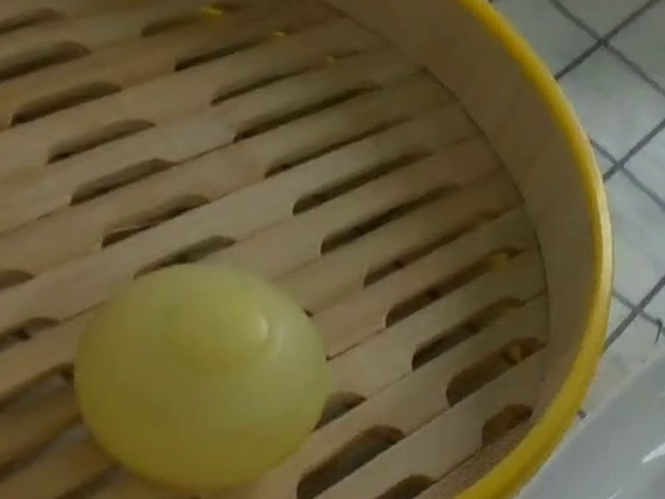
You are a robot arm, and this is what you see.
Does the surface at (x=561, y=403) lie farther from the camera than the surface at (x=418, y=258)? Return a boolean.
False

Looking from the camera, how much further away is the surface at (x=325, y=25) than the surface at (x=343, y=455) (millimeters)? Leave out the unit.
74

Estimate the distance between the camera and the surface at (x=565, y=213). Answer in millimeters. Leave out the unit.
349

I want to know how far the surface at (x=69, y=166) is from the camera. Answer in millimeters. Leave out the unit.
349

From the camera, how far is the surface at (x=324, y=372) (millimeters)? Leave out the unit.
308

